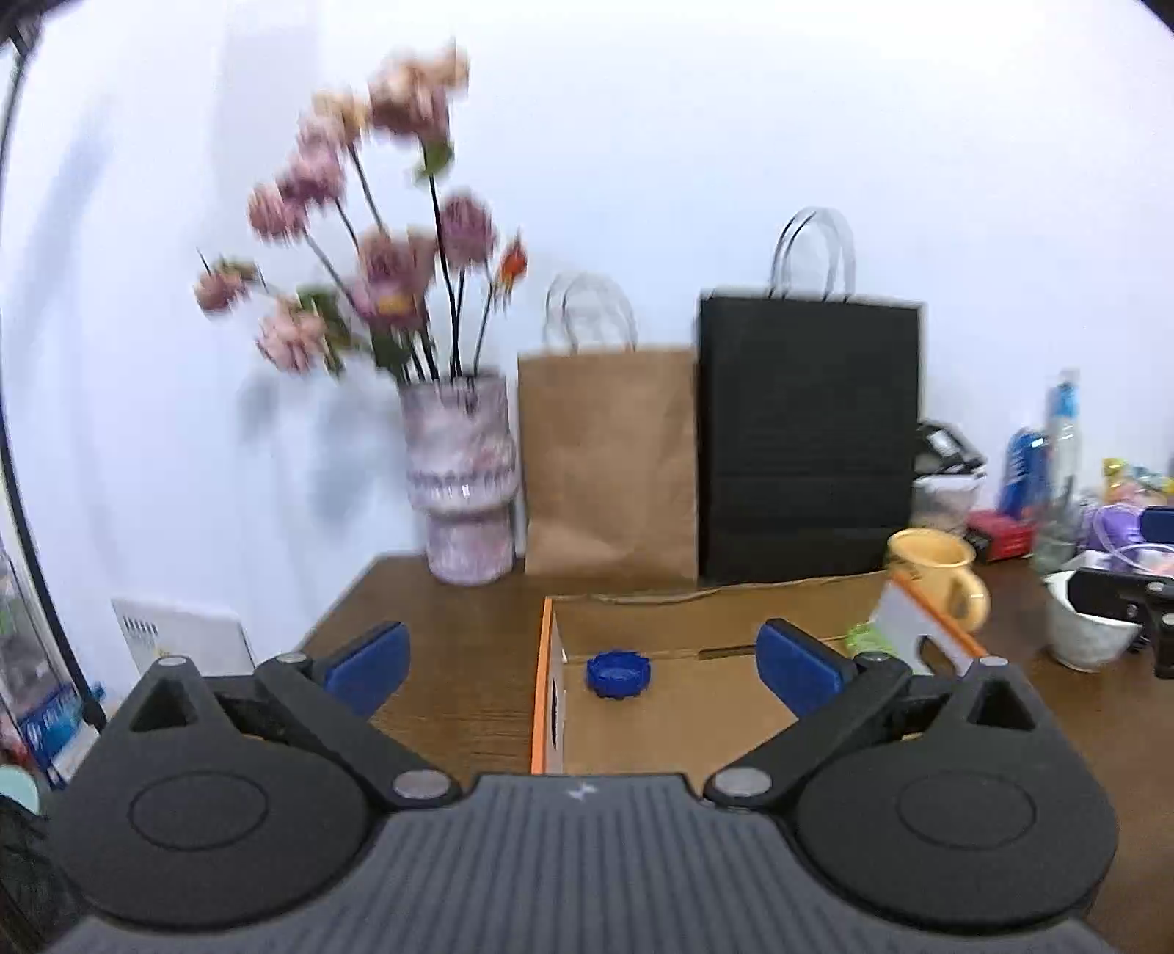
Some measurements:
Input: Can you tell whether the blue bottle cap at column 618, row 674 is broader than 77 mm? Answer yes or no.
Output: no
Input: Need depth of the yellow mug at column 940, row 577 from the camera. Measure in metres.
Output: 0.451 m
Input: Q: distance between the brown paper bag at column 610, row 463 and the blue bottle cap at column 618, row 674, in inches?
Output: 10.5 in
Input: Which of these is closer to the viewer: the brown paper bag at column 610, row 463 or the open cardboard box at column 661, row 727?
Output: the open cardboard box
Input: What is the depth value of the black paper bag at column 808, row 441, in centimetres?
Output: 55.6 cm
